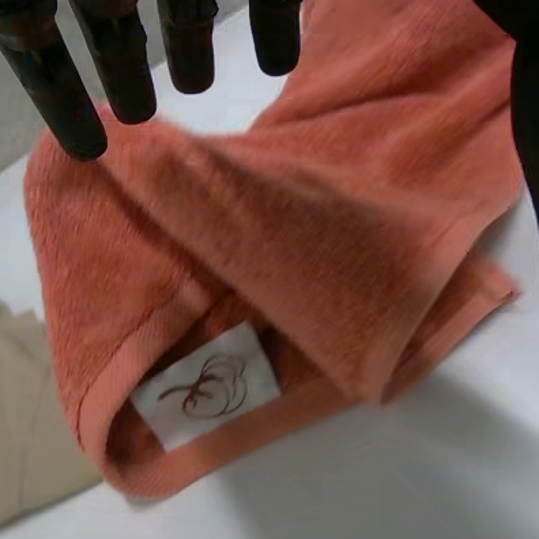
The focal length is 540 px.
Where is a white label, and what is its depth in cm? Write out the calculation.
Position in the image: (206, 385)
Edge pixels: (141, 419), (267, 357)
Size in pixels = sqrt((267 - 141)^2 + (419 - 357)^2) = 140 px
True size: about 5.3 cm
Distance from the camera = focal length * true size / size in pixels = 540 * 5.3 / 140 = 20.4 cm
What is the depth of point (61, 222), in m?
0.202
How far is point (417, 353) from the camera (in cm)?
19.4
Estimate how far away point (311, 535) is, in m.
0.165
